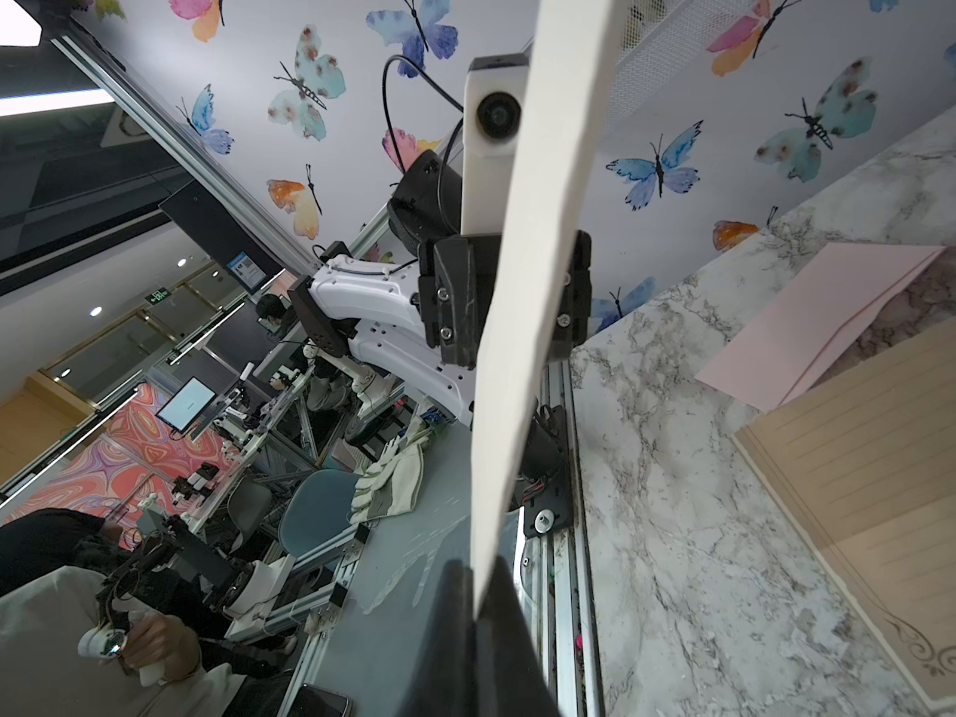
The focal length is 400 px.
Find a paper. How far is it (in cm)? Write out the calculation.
Pixel: (777, 357)
Edges: (736, 398), (889, 245)
Apparent size = sqrt((889 - 736)**2 + (398 - 245)**2) = 216 px
Physical size ~ 22.0 cm
Depth = focal length * physical size / apparent size = 400 * 22.0 / 216 = 40.7 cm
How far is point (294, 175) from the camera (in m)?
0.709
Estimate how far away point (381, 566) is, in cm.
71.4
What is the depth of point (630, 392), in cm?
56.9
